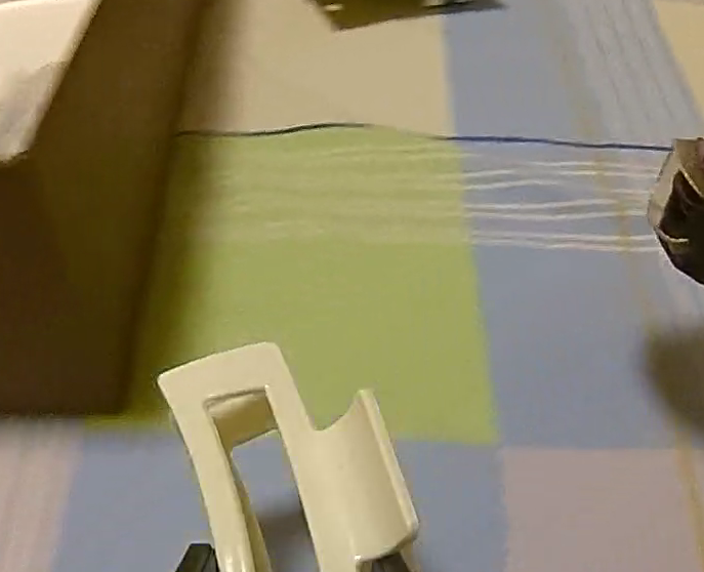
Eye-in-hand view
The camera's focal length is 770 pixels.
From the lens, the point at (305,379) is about 27.9 cm away.
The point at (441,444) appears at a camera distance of 26.1 cm.
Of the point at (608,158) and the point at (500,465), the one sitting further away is the point at (608,158).
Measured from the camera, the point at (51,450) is 25.9 cm away.
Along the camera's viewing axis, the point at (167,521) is 24.1 cm out.
